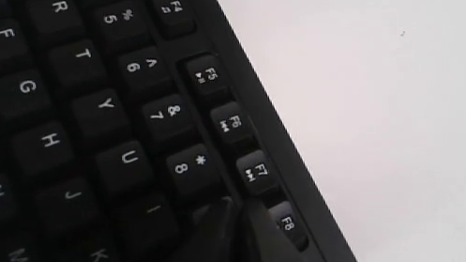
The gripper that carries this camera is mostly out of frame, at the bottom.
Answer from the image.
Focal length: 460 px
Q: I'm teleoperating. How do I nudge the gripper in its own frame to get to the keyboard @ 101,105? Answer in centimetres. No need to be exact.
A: left 4 centimetres, then up 3 centimetres, then forward 4 centimetres
